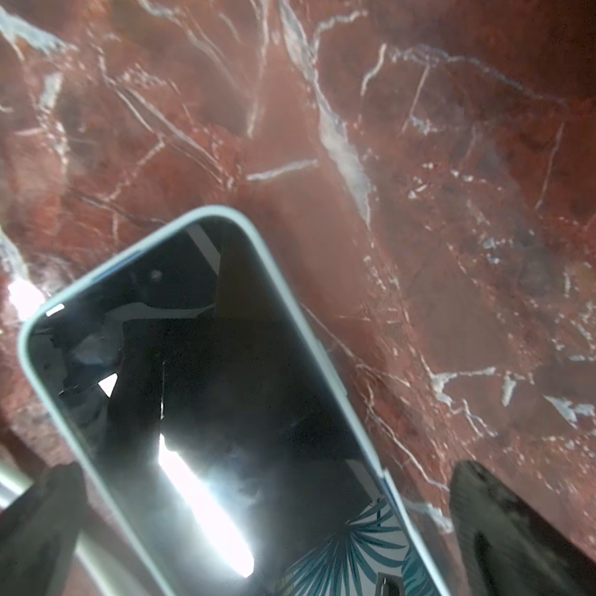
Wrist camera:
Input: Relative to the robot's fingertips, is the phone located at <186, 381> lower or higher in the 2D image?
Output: higher
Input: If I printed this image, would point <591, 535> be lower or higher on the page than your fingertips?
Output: lower
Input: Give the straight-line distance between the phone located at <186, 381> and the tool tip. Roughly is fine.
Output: 4 cm
